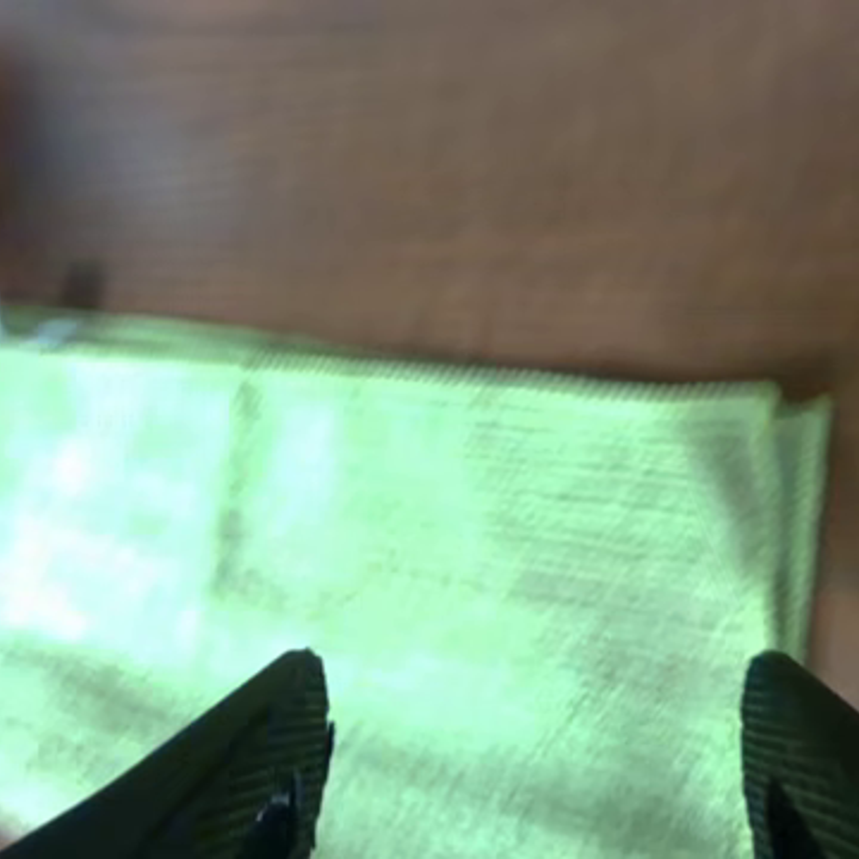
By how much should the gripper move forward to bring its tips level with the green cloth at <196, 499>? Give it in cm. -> about 12.4 centimetres
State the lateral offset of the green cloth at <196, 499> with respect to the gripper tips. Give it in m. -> 0.098 metres to the left
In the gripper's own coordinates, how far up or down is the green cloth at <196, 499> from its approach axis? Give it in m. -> 0.042 metres down
